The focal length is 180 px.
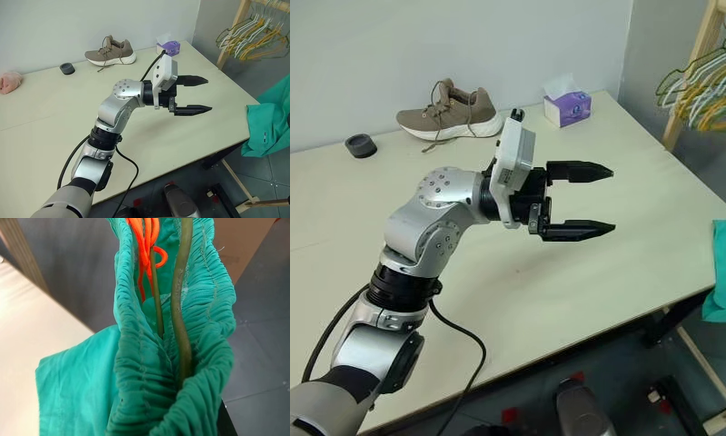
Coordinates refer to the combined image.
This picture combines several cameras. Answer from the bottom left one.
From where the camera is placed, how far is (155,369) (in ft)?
0.276

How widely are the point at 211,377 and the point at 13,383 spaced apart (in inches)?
11.46

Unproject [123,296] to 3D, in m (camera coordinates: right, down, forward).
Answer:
(-0.010, -0.015, 0.090)

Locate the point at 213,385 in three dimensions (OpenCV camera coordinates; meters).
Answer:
(0.027, 0.022, 0.068)

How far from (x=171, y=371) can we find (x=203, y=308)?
1.46 inches

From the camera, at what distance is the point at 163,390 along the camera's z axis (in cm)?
8.0

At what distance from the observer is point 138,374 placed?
0.079 m

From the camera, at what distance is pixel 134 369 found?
8.0cm

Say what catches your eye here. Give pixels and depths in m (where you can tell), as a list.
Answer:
- olive wire hanger [178,314]
- orange drawstring [147,245]: 0.124 m

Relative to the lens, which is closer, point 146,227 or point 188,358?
point 188,358

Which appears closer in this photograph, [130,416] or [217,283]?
[130,416]

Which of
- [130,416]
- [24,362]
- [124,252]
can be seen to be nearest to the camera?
[130,416]

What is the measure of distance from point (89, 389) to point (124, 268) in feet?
0.291

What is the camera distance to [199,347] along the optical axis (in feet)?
0.270

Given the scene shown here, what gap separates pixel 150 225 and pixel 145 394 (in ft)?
0.356

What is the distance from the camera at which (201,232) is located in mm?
111

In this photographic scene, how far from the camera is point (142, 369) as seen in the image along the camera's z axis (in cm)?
8.2

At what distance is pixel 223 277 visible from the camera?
10.5cm
